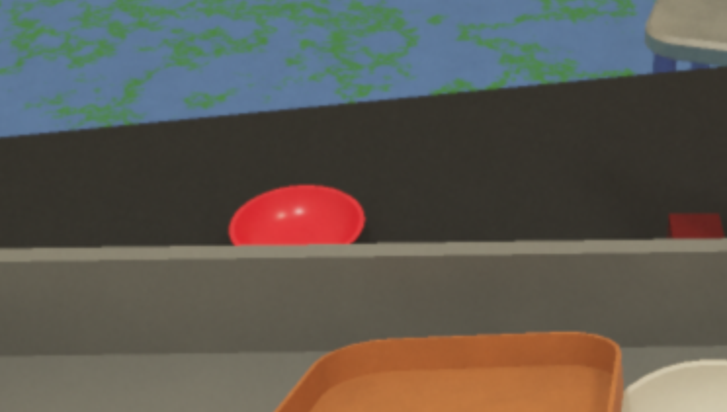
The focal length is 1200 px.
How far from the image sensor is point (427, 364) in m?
0.632

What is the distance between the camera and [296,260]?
0.693 m

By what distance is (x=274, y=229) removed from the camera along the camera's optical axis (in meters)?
0.836

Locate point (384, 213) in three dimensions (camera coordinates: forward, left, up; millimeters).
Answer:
(851, -15, -6)

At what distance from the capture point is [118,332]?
73.5 centimetres

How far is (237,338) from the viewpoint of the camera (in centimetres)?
73.0

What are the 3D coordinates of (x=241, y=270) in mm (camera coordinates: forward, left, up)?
(700, 69, -37)

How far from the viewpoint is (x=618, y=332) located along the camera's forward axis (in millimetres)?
705

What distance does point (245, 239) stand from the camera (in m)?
0.816

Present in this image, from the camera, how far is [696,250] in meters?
0.667

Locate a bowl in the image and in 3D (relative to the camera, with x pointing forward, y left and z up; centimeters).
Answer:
(298, 217), at (84.3, 4.5, -0.9)
